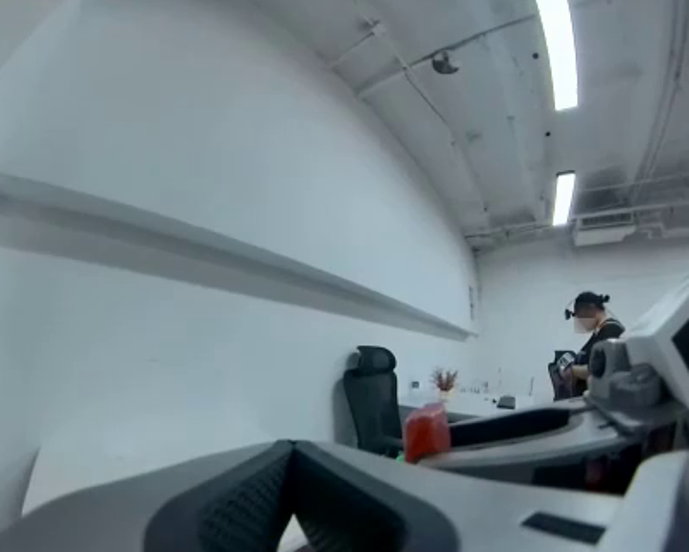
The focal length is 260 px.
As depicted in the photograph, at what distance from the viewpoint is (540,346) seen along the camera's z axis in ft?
14.17

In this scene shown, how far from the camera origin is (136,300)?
2.170ft

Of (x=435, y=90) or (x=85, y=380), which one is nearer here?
(x=85, y=380)

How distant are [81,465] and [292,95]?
180.8 cm

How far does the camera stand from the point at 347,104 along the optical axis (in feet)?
6.05

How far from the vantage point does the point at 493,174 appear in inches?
134.76

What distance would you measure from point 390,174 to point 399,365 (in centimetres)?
161.1

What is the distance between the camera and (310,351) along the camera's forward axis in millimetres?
1268

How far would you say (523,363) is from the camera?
14.476 ft

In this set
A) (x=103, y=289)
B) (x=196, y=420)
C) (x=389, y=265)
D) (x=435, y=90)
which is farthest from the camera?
(x=435, y=90)

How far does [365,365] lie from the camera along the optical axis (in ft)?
4.81

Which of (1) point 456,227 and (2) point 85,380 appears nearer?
(2) point 85,380

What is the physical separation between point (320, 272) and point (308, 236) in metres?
0.19

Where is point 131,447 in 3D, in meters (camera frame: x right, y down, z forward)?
(-0.649, 0.523, 0.523)

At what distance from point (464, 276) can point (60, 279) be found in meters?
4.70

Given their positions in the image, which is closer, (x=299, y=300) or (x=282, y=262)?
(x=282, y=262)

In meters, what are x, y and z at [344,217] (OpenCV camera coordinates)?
(0.003, -0.328, 1.462)

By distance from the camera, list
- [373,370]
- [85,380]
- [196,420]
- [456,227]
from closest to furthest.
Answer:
1. [85,380]
2. [196,420]
3. [373,370]
4. [456,227]

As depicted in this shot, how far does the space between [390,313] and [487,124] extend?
7.836ft

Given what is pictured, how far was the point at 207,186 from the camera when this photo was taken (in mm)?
789

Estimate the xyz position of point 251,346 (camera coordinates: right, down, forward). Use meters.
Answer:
(-0.380, 0.289, 0.990)

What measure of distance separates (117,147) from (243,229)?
19.18 inches

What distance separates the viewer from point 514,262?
504.0 centimetres
